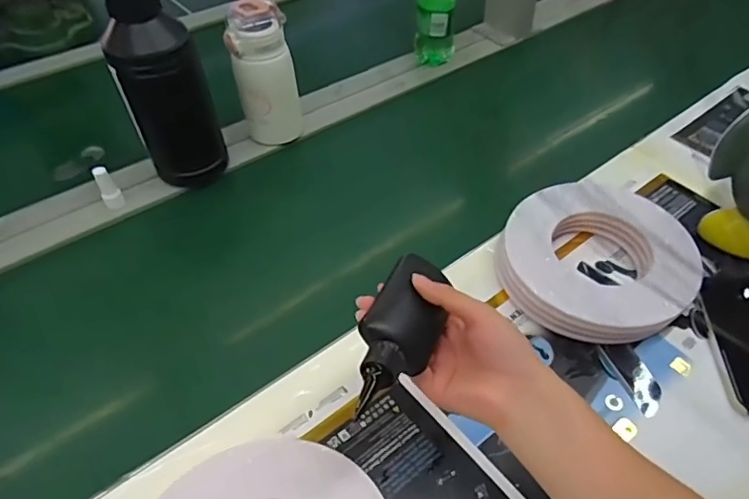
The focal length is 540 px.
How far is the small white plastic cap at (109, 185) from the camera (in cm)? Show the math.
Endpoints: (98, 166), (117, 210)
Real size ≈ 5.5 cm
Size in the image = sqrt((117 - 98)^2 + (210 - 166)^2) = 48 px
Distance from the camera = focal length * real size / size in the image = 540 * 5.5 / 48 = 61.9 cm
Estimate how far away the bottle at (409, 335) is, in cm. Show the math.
Endpoints: (444, 275), (354, 417)
Real size ≈ 11.7 cm
Size in the image = sqrt((444 - 354)^2 + (417 - 275)^2) = 168 px
Distance from the camera = focal length * real size / size in the image = 540 * 11.7 / 168 = 37.6 cm
